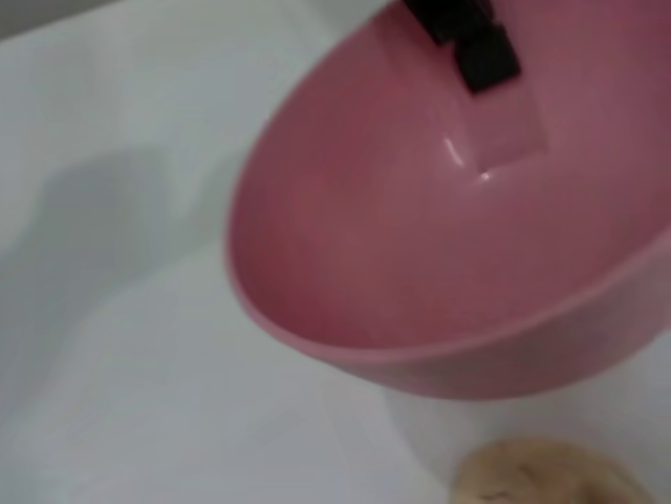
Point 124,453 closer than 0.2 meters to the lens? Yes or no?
no

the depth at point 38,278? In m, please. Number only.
0.312

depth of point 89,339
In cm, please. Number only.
27.9

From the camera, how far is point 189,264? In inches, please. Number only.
11.9

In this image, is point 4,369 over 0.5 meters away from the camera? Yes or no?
no

